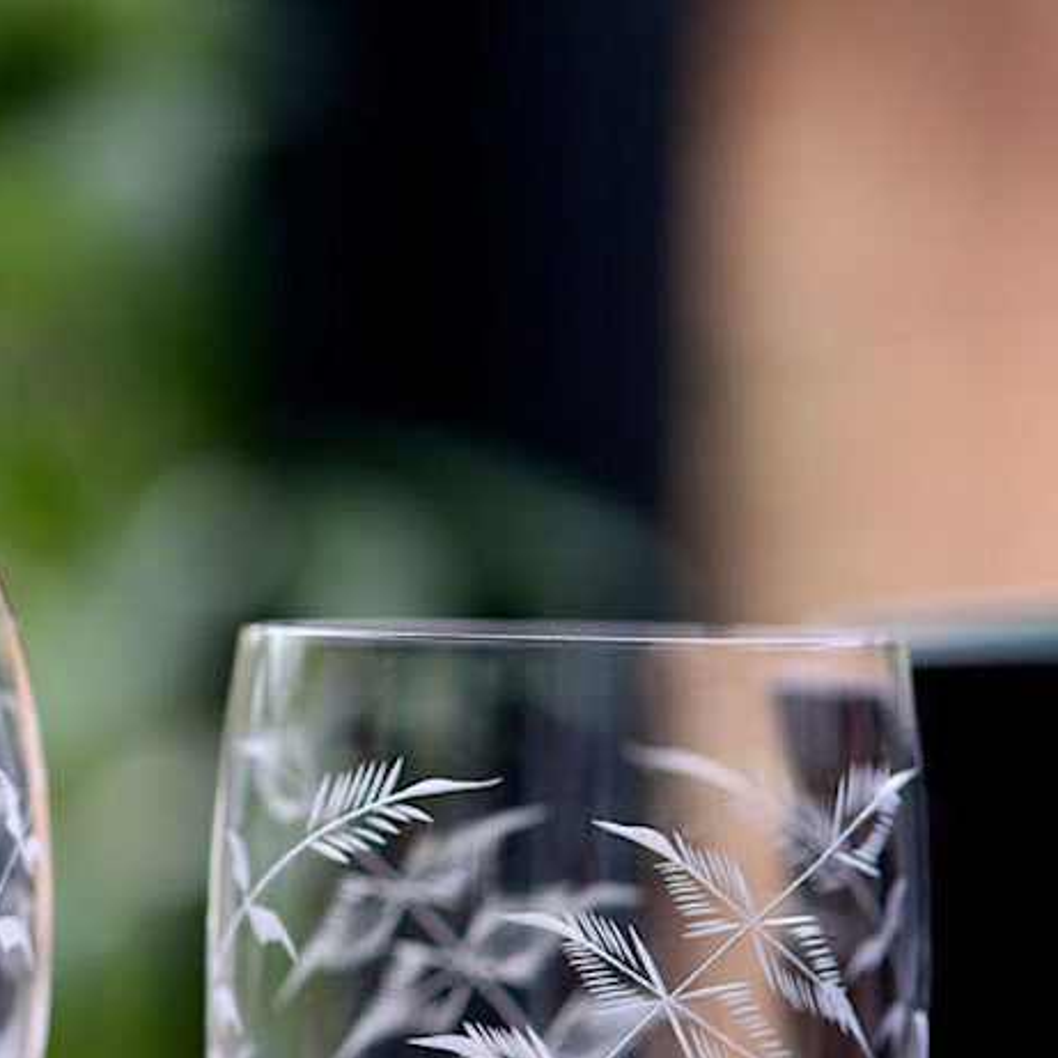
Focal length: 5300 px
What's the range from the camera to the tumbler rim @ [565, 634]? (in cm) 53.9
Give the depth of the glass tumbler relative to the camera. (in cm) 53.7
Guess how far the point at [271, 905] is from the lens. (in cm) 55.7
